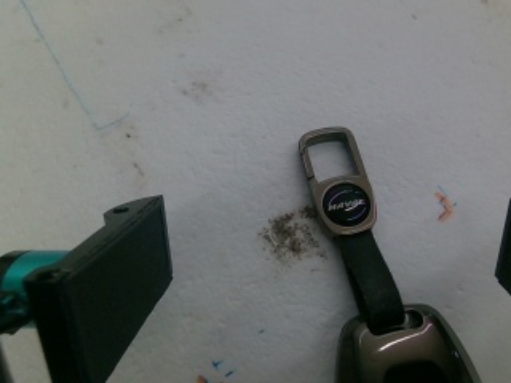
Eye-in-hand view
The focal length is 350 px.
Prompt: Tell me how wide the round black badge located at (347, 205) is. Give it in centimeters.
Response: 1.6 centimeters

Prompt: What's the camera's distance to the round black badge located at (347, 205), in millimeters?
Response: 117 millimeters

